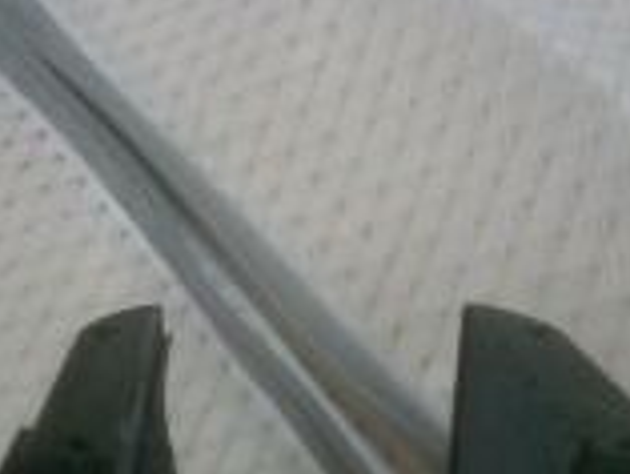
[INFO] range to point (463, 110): 16.3 centimetres.
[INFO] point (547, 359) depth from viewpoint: 8.9 centimetres.
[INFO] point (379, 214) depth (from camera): 15.9 centimetres.
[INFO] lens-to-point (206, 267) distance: 16.1 centimetres.
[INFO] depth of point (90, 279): 16.4 centimetres.
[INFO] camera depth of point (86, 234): 16.7 centimetres.
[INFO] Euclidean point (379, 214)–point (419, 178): 1.0 centimetres.
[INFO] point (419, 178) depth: 16.0 centimetres.
